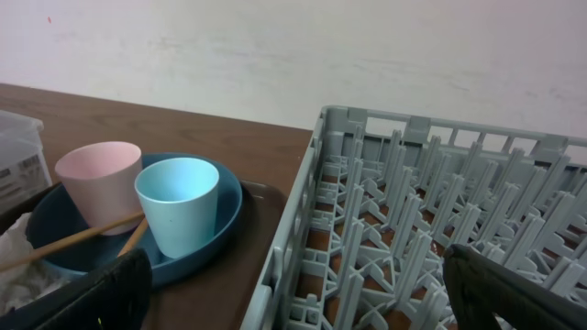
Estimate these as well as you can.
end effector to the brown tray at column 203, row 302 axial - 5 inches
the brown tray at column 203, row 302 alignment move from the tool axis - left by 3 inches / down by 6 inches
